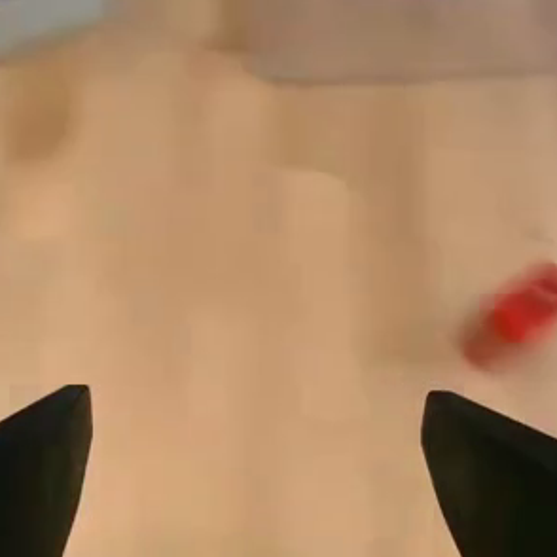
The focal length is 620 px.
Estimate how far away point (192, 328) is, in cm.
36.3
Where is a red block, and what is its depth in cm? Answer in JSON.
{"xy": [527, 311], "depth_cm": 30.0}
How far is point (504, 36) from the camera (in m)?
0.440
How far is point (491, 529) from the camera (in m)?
0.085
